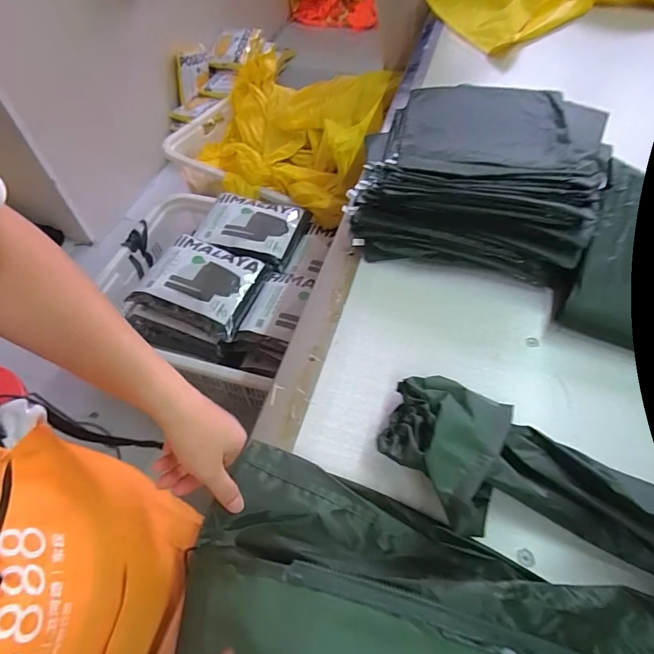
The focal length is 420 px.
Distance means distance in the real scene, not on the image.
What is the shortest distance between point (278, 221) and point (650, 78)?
115.7 cm

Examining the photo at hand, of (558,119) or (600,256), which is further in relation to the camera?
(558,119)

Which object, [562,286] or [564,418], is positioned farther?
[562,286]

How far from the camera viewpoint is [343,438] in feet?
1.461

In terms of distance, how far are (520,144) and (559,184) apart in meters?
0.175

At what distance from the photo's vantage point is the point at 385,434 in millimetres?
420

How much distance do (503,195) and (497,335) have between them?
18.6 centimetres

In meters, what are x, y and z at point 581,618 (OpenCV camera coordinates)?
(0.199, 0.228, 0.329)

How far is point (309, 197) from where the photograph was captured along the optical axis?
1.184 m

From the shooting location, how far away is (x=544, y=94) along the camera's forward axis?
2.454 feet

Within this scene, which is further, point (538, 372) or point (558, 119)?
point (558, 119)

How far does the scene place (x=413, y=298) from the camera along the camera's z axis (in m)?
0.557

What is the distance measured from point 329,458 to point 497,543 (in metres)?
0.171

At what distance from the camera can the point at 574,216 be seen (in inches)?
20.53

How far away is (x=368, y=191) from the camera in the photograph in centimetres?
59.6

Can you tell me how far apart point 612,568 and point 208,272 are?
94.8 cm

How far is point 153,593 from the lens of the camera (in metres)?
0.392

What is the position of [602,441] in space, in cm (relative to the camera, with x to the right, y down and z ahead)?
(28.9, 12.0, 44.1)

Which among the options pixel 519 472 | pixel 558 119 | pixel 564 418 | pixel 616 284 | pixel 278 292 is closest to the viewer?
pixel 519 472

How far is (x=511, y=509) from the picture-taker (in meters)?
0.406

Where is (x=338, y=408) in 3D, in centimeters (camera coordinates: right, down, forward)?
(1.3, 9.1, 47.0)

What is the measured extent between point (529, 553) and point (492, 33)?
3.724 feet

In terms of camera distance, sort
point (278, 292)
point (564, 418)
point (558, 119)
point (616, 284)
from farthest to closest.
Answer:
point (278, 292), point (558, 119), point (616, 284), point (564, 418)
